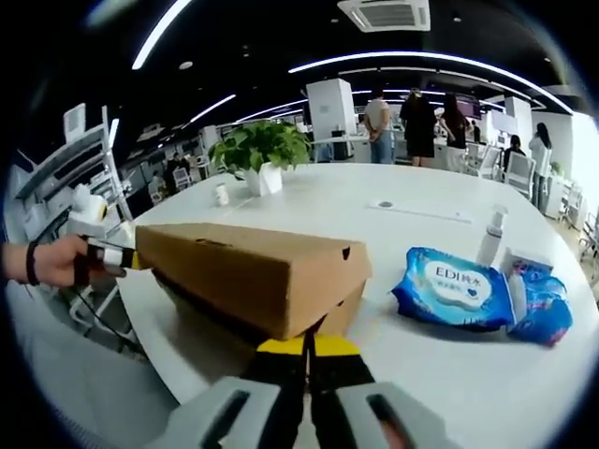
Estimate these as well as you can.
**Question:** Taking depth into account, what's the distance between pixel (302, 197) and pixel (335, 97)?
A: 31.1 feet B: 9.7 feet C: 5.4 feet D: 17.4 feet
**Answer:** D

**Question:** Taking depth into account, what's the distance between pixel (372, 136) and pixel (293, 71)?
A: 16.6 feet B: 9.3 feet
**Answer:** B

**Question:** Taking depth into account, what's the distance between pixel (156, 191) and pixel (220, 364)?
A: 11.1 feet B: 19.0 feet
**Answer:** B

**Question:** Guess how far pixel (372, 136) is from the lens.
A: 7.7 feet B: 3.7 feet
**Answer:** A

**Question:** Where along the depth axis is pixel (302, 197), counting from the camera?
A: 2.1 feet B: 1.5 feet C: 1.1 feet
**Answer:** A

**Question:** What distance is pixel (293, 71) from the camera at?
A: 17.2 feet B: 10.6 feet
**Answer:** B

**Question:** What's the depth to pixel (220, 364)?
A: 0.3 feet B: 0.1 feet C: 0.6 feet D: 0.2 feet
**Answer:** C

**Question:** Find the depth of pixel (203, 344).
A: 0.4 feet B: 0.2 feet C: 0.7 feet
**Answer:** C

